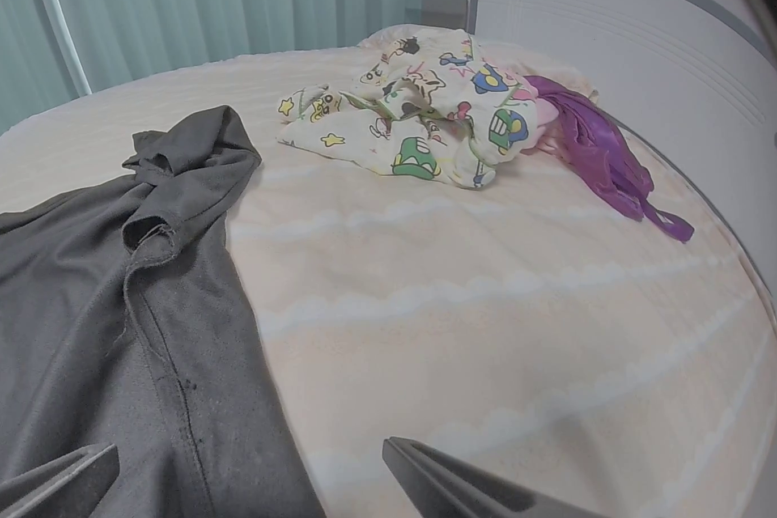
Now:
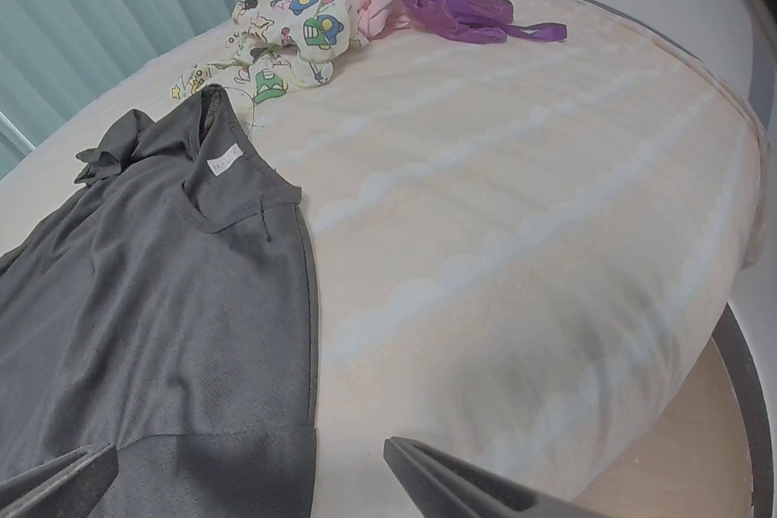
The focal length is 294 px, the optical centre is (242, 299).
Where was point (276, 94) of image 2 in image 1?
[422, 176]
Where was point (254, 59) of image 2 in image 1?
[403, 115]
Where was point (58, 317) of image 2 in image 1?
[43, 377]
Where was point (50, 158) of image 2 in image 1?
[103, 112]
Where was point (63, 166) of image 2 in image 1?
[115, 130]
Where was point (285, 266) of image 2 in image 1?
hidden
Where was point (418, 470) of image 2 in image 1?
on the gripper
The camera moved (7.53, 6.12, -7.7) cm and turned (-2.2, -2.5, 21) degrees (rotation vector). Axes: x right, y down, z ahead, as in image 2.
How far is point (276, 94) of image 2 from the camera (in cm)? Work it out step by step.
In image 1: (422, 176)
Lens distortion: too large to triangulate
Estimated depth ≈ 28.2 cm
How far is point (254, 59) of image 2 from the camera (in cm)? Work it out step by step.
In image 1: (403, 115)
Lens distortion: too large to triangulate
Estimated depth ≈ 29.7 cm
